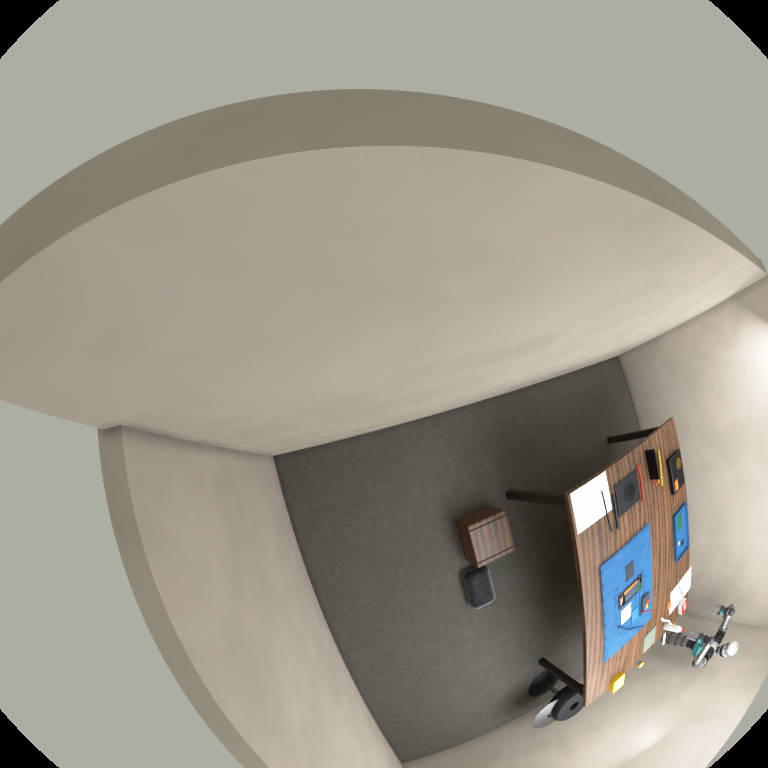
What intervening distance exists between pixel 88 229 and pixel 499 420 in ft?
7.64

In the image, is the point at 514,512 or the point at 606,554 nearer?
the point at 606,554

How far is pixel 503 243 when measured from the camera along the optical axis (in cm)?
25.6

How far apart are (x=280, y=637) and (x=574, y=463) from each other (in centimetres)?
243.4

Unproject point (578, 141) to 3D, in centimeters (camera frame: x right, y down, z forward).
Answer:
(20.2, -25.2, 19.6)

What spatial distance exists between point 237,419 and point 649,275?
0.95 m

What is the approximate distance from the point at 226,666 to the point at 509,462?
2.12 meters

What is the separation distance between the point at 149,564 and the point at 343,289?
57.1cm

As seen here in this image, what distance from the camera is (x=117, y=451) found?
1.316 feet

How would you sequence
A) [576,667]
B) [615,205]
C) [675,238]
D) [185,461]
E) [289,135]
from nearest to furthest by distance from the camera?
[289,135] → [615,205] → [675,238] → [185,461] → [576,667]

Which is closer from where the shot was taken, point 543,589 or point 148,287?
point 148,287

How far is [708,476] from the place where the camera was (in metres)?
1.55

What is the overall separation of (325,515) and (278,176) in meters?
1.95

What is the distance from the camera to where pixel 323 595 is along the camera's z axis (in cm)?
164.2

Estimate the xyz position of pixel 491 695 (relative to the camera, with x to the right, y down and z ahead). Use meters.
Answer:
(0.930, 2.695, 1.501)

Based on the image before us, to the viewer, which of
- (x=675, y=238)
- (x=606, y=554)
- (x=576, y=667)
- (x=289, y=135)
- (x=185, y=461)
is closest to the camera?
(x=289, y=135)

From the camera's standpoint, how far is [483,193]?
18.4cm

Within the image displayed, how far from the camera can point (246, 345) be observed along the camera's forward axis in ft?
1.04

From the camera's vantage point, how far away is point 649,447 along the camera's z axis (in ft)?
4.87

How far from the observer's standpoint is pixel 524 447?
2.13 metres

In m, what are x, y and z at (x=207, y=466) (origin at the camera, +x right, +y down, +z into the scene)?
(-0.537, 0.251, 0.792)

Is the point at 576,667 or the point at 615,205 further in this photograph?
the point at 576,667

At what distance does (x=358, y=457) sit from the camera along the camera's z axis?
6.335 feet
